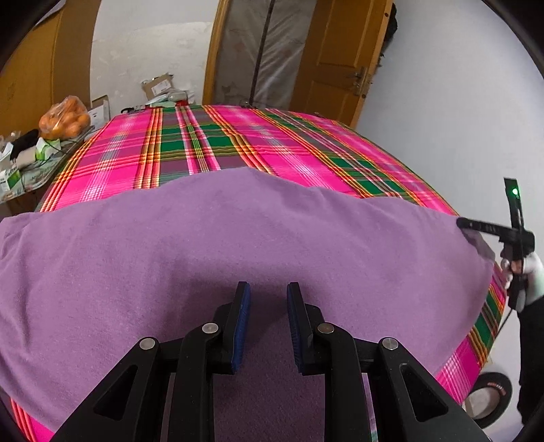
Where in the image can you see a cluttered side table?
(41, 170)

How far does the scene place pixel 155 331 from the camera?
0.315 ft

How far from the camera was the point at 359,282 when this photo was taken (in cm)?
14.7

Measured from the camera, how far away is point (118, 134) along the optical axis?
11.74 inches

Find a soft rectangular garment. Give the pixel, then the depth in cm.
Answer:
[211,258], 13.6 cm

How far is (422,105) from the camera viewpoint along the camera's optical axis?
74.6 centimetres

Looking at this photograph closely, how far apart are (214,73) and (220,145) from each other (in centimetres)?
142.4

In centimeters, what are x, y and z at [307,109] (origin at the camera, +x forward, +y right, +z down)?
(145.7, 29.8, -99.7)

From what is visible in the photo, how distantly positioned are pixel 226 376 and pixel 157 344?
0.154ft

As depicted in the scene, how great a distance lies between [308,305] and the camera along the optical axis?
9.6 centimetres

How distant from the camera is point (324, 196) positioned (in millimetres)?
210

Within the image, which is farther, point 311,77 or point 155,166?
point 311,77

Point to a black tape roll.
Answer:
(490,398)

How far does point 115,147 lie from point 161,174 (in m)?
0.149

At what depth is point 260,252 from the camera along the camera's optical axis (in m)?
0.149

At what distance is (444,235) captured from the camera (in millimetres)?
219

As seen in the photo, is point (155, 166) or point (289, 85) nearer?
point (155, 166)

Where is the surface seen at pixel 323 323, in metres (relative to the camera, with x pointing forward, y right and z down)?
(0.080, 0.022, 0.037)

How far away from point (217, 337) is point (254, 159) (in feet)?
0.836

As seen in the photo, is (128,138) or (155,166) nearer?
(155,166)

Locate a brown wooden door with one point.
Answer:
(343,58)
